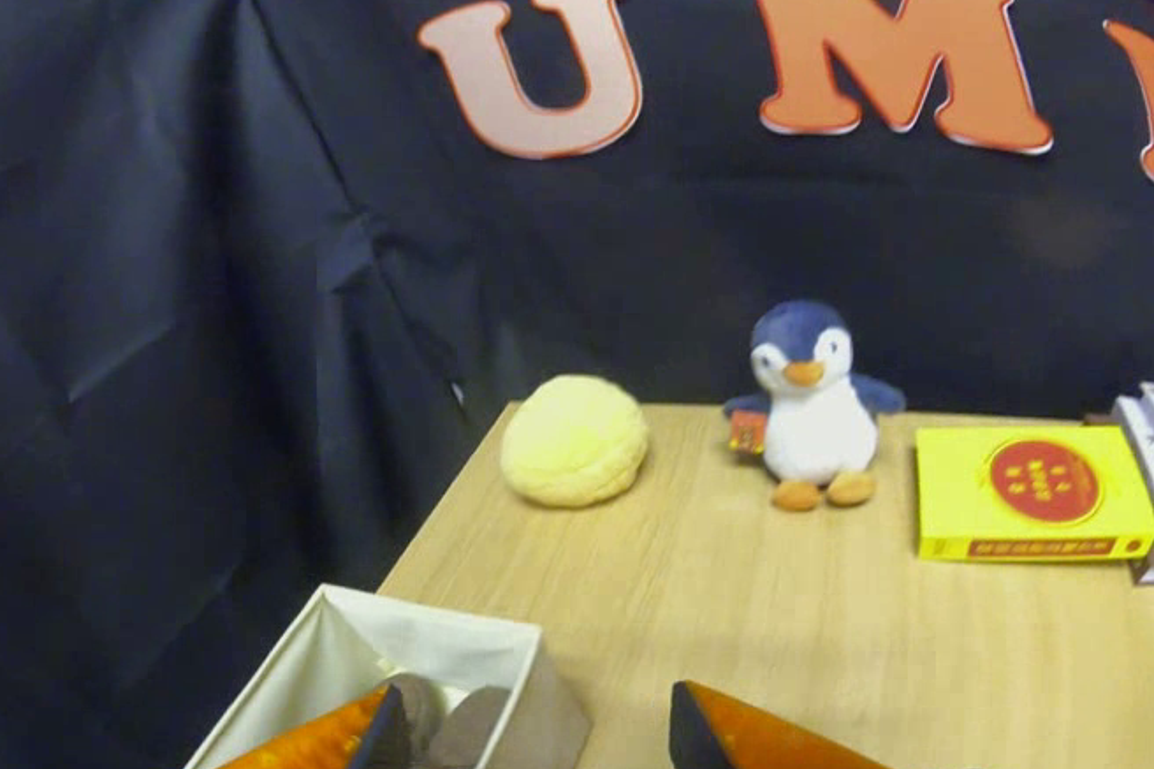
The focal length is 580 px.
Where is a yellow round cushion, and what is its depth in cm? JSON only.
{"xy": [574, 440], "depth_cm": 59.5}
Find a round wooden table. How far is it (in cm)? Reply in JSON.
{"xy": [883, 651], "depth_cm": 39.0}
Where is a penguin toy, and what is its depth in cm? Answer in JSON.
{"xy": [810, 409], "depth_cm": 51.5}
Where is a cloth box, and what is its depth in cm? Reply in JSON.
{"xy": [514, 757], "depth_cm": 28.9}
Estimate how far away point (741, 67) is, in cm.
48.0
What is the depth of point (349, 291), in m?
0.920
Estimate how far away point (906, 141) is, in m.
0.443
